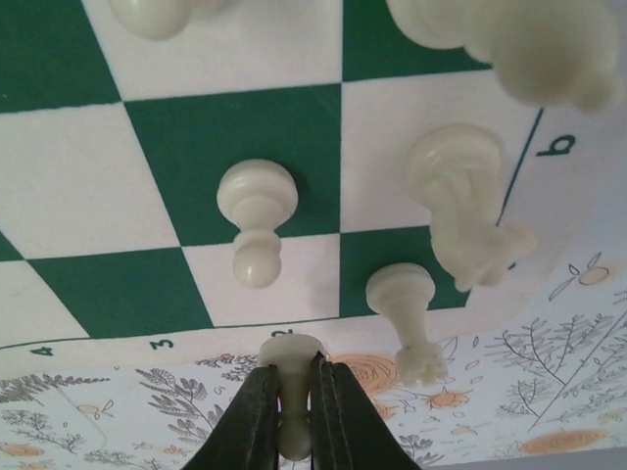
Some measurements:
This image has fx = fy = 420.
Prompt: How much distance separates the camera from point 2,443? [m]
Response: The depth is 0.182 metres.

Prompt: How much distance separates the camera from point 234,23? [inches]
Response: 2.4 inches from the camera.

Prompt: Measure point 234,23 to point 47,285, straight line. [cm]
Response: My estimate is 8.1 centimetres.

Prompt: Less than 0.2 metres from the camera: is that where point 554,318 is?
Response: Yes.

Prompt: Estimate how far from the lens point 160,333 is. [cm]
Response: Roughly 12.3 centimetres from the viewpoint.

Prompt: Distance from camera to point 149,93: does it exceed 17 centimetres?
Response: No.

